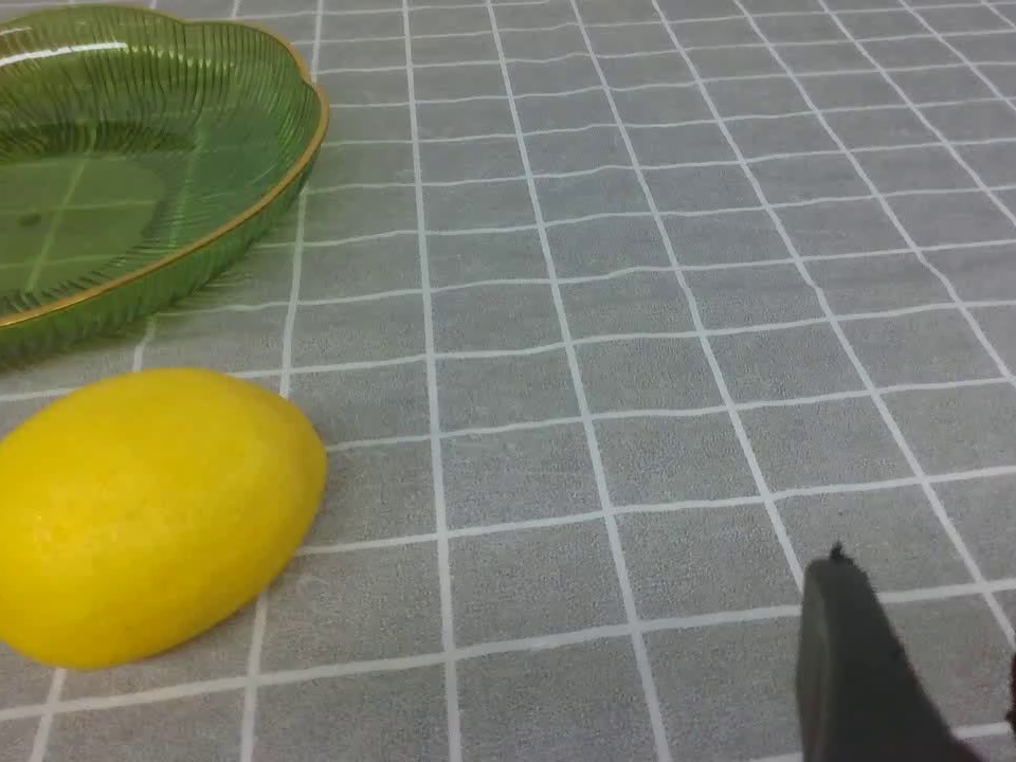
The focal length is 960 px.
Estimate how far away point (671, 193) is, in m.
0.408
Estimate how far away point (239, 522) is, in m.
0.228
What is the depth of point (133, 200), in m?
0.401
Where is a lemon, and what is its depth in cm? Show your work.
Pixel: (131, 512)
Endpoints: (60, 400), (195, 636)
Size in pixels = sqrt((195 - 60)**2 + (636 - 400)**2) = 272 px
Real size ~ 6.6 cm
Depth = focal length * real size / size in pixels = 960 * 6.6 / 272 = 23.3 cm
